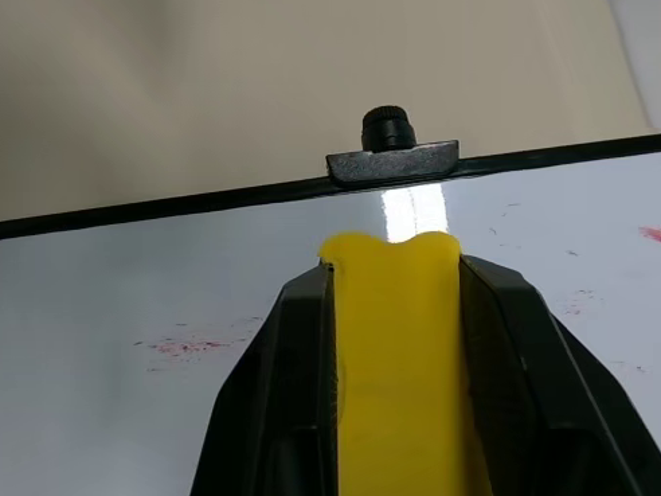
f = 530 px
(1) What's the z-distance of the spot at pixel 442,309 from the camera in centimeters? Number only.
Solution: 9.6
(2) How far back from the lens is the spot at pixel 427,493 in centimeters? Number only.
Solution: 8.2
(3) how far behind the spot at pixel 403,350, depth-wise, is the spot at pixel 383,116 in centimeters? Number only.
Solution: 3.5
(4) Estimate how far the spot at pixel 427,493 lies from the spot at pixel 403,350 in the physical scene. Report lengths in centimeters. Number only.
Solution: 2.3
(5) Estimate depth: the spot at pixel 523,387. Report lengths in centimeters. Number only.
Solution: 6.5
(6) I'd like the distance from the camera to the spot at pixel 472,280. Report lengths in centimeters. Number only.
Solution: 9.0
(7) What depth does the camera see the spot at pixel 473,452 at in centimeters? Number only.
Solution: 8.5
